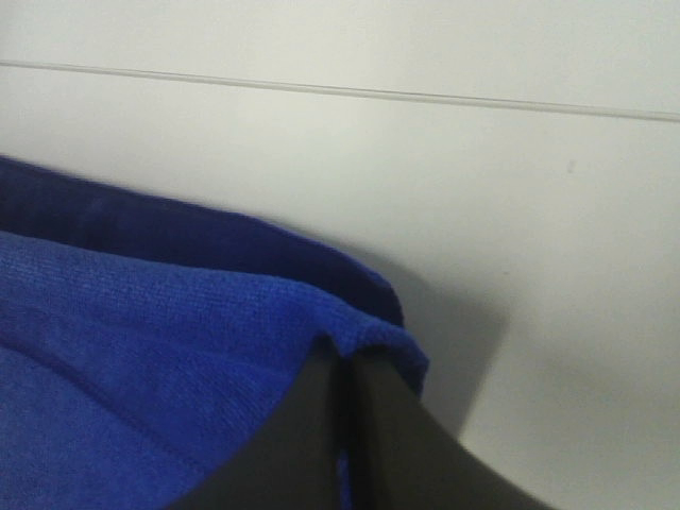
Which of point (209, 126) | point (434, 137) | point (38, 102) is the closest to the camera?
point (434, 137)

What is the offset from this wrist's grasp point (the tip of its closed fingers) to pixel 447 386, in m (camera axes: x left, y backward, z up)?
(-0.036, -0.059, -0.019)

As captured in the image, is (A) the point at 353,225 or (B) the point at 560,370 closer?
(B) the point at 560,370

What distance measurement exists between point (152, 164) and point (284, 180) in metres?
0.08

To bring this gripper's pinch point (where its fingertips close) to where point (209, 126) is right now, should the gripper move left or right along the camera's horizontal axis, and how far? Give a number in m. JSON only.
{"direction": "left", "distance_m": 0.061}

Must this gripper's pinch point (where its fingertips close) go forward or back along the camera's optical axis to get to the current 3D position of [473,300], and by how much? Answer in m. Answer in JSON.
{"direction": "forward", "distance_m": 0.061}

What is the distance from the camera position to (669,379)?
152mm

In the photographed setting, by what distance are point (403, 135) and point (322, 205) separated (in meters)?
0.04

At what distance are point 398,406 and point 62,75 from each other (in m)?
0.30

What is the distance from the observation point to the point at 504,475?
0.17 metres

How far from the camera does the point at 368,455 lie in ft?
0.25

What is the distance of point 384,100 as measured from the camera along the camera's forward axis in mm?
211

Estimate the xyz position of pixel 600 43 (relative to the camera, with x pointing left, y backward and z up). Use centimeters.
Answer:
(-8.7, -18.0, 6.5)

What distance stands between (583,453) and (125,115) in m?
0.25

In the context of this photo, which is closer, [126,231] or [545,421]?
[545,421]

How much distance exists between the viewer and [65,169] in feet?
0.94

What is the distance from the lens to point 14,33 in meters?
0.33

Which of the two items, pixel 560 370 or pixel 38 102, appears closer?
pixel 560 370

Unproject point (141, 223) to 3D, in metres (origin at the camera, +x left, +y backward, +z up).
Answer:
(0.085, -0.230, 0.006)

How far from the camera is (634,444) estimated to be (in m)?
0.15

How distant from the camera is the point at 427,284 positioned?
0.19 meters

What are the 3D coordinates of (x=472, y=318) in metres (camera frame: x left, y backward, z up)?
(-0.045, -0.180, -0.028)

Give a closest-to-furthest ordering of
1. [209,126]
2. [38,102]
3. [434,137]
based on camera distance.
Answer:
[434,137] → [209,126] → [38,102]

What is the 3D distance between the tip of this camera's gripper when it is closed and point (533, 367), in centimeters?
7.8

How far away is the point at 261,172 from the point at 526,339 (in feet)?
0.41

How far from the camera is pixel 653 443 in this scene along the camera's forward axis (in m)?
0.15

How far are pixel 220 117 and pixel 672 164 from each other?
0.592 ft
